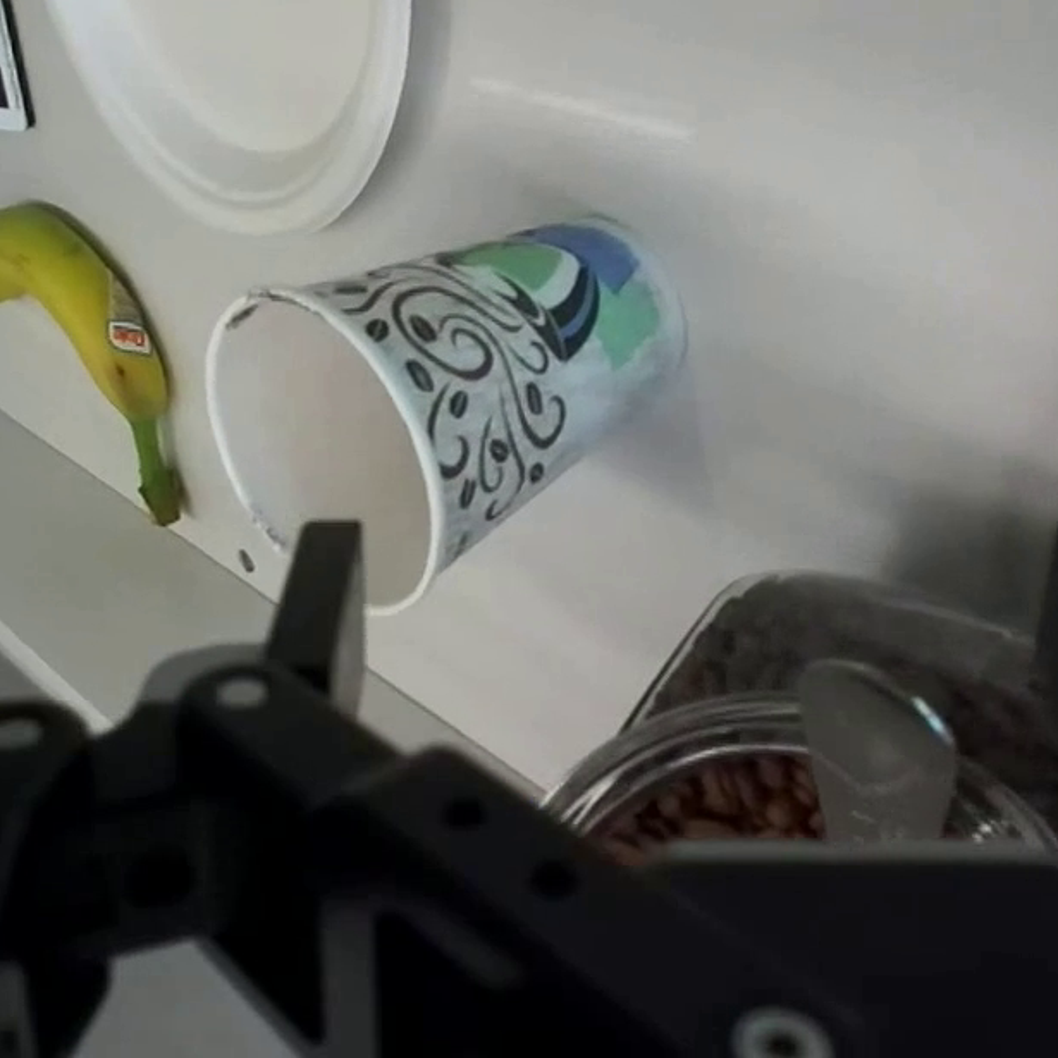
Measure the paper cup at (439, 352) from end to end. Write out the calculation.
True size ≈ 12.4 cm
Edge pixels: (252, 515), (590, 222)
Apparent size = √((590 - 252)² + (515 - 222)²) = 447 px
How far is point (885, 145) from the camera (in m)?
0.30
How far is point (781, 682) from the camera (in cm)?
25.3
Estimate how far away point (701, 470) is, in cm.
37.7
